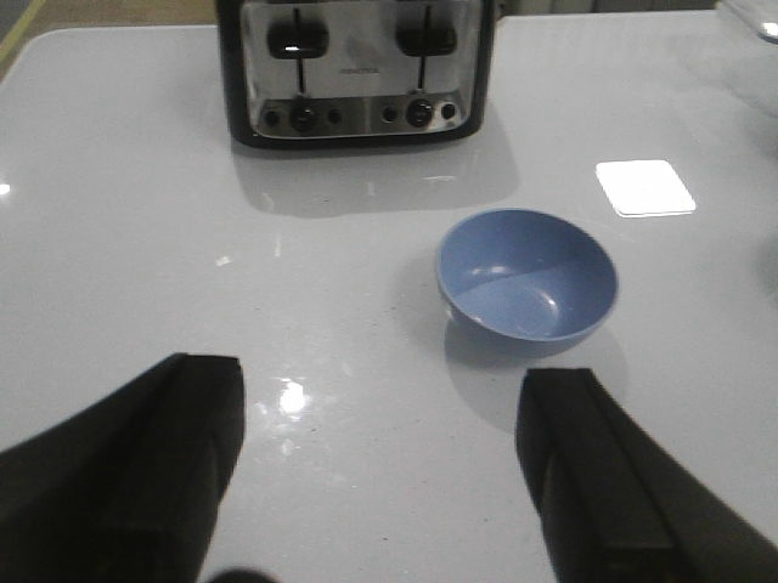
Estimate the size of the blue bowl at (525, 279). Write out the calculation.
Actual size ~ 13.0 cm
Edge pixels: (438, 253), (609, 310)
Size in the image = sqrt((609 - 438)**2 + (310 - 253)**2) = 180 px
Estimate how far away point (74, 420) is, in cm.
8.5
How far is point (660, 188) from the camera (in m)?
0.601
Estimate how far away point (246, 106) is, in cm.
57.4
